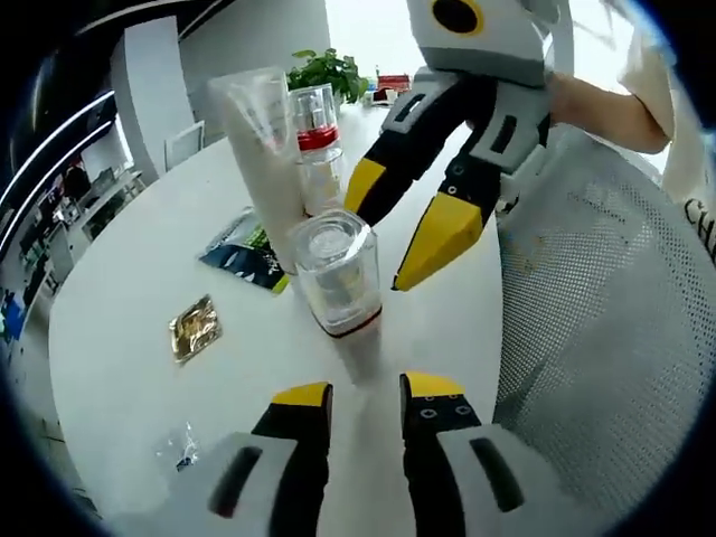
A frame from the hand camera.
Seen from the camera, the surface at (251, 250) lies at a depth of 10.3 in.
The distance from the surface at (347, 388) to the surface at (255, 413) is 2.9 in.
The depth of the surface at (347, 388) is 6.0 in.
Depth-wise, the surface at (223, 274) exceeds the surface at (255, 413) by 4.0 in.
